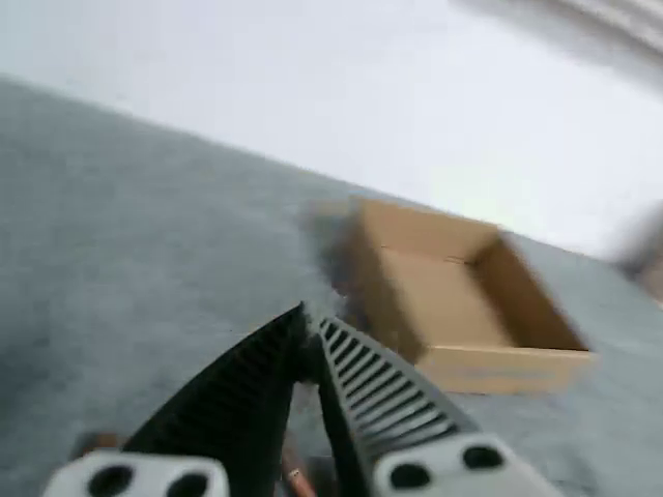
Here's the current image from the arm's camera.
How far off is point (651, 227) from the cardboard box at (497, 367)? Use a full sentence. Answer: The segment joining the cardboard box at (497, 367) and point (651, 227) has a length of 0.387 meters.
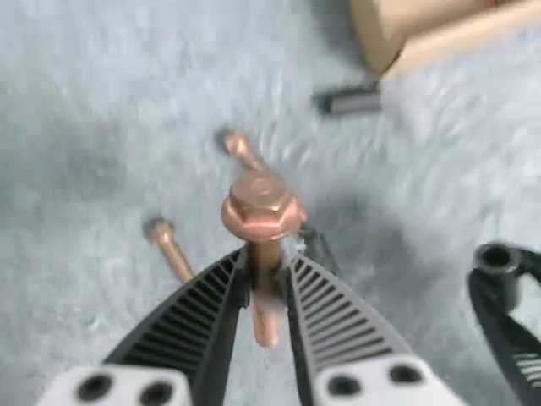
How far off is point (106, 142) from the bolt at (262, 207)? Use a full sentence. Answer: The segment joining the bolt at (262, 207) and point (106, 142) has a length of 0.191 meters.
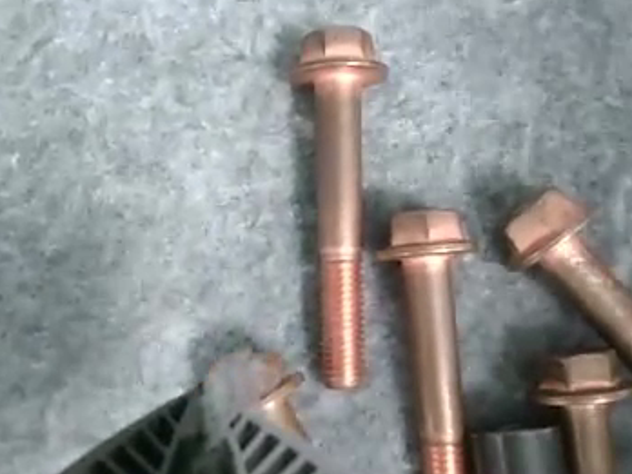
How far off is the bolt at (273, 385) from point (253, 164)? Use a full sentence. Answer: The segment joining point (253, 164) and the bolt at (273, 385) has a length of 0.049 meters.
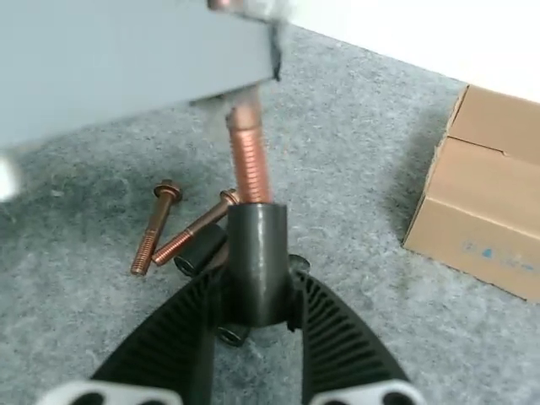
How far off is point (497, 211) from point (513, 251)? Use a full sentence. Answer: The segment joining point (513, 251) and point (497, 211) has a length of 0.074 meters.
